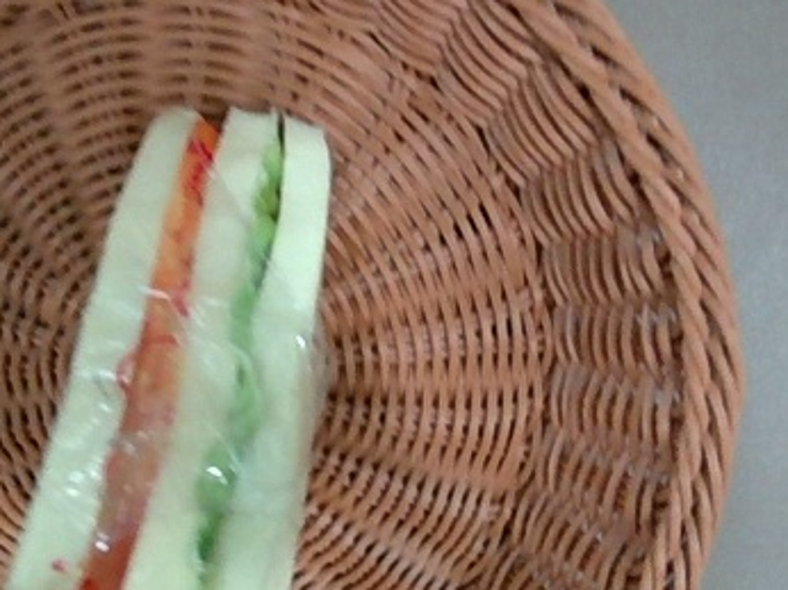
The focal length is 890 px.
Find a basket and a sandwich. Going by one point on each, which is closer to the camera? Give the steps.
Basket: at (524, 306), depth ≈ 25.3 cm
Sandwich: at (187, 440), depth ≈ 17.5 cm
Depths: 17.5 < 25.3
Closer to the camera: sandwich
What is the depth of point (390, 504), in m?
0.261
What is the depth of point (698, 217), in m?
0.206
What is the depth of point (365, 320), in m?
0.250
